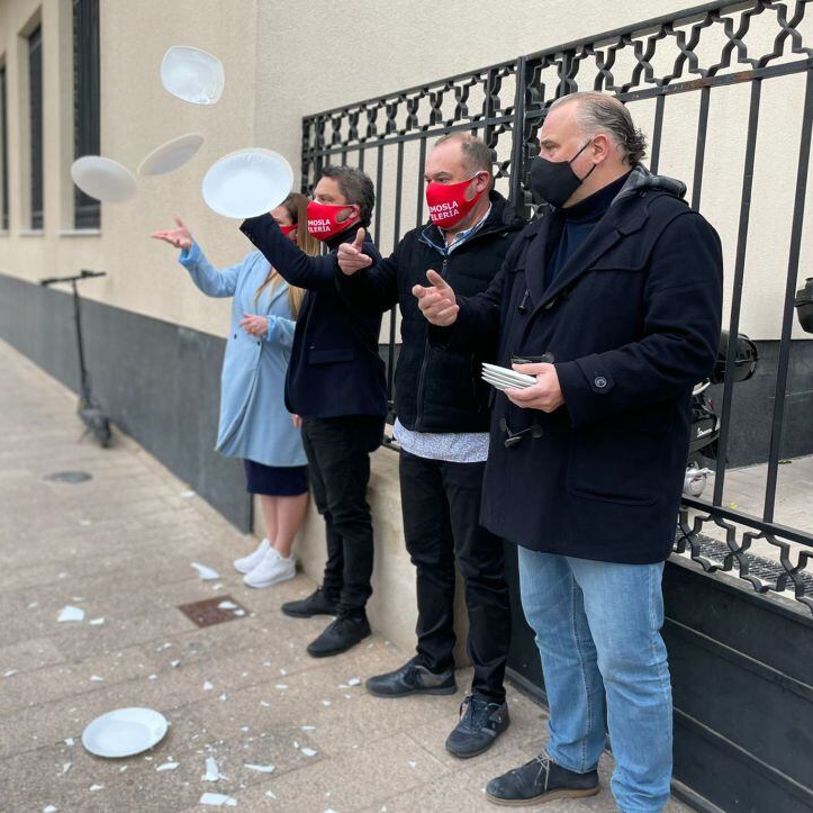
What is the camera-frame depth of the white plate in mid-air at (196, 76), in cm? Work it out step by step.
Opposite edges: (159, 76), (225, 77)
Real size parallel to the image plane ≈ 26.6 cm
Size in the image = √((225 − 159)² + (77 − 76)²) = 66 px
Focal length ≈ 880 px
Depth = focal length × real size ÷ size in the image = 880 × 26.6 ÷ 66 = 354.7 cm
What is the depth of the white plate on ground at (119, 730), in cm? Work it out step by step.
Opposite edges: (80, 741), (170, 724)
Real size parallel to the image plane ≈ 32.1 cm
Size in the image = √((170 − 80)² + (741 − 724)²) = 92 px
Depth = focal length × real size ÷ size in the image = 880 × 32.1 ÷ 92 = 307.0 cm
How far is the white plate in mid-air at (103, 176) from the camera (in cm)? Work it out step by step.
Opposite edges: (70, 166), (135, 192)
Real size parallel to the image plane ≈ 33.0 cm
Size in the image = √((135 − 70)² + (192 − 166)²) = 70 px
Depth = focal length × real size ÷ size in the image = 880 × 33.0 ÷ 70 = 414.9 cm
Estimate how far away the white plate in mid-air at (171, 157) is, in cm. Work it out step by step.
Opposite edges: (138, 172), (204, 139)
Real size parallel to the image plane ≈ 30.6 cm
Size in the image = √((204 − 138)² + (172 − 139)²) = 74 px
Depth = focal length × real size ÷ size in the image = 880 × 30.6 ÷ 74 = 363.9 cm
